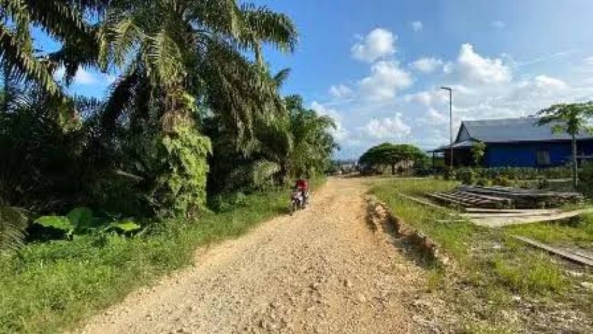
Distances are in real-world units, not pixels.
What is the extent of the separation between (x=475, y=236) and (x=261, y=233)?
4.53 meters

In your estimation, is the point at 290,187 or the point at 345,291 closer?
the point at 345,291

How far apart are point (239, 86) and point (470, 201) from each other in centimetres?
765

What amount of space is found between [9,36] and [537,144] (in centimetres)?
3468

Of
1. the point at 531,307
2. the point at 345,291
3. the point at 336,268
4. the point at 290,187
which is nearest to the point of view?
the point at 531,307

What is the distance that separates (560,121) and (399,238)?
664 inches

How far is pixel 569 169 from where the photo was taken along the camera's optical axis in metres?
30.7

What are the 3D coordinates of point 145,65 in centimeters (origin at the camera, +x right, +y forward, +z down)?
(-329, 1292, -222)

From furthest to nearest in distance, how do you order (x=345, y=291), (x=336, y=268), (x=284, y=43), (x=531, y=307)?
(x=284, y=43)
(x=336, y=268)
(x=345, y=291)
(x=531, y=307)

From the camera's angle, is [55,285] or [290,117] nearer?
[55,285]

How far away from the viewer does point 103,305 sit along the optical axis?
24.6ft

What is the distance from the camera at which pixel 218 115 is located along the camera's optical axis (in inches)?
731

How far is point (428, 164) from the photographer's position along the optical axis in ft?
162

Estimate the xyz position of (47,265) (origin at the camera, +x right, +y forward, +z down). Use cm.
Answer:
(-388, 920, 153)

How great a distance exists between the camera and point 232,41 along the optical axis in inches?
618

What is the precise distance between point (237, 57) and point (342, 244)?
705cm

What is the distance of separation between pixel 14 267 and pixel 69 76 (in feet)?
24.3

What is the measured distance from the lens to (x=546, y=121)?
76.6 feet

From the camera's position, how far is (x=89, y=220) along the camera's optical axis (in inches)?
522

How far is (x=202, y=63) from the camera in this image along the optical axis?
16.2 m

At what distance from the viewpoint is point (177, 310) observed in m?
7.46

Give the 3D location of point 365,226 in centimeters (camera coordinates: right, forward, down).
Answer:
(159, 1367, 138)
